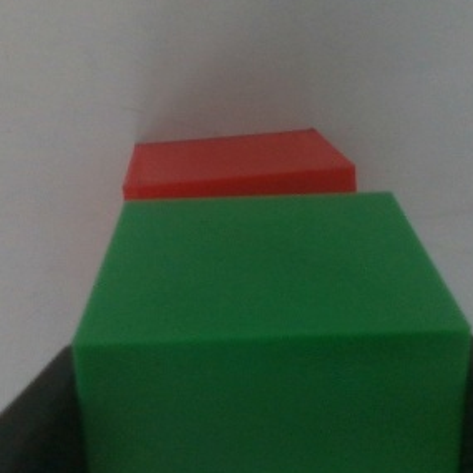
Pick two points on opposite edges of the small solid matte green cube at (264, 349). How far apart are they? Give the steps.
Real size ≈ 5.1 cm
Edges: (73, 349), (468, 349)
Apparent size = 468 - 73 = 395 px
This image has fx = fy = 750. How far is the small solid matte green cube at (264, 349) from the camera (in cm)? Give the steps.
Distance from the camera = focal length · real size / apparent size = 750 · 5.1 / 395 = 9.7 cm
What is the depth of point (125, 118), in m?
0.186
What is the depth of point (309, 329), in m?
0.096
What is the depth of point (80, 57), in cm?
18.2
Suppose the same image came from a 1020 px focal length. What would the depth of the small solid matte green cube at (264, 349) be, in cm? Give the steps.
Distance from the camera = focal length · real size / apparent size = 1020 · 5.1 / 395 = 13.2 cm
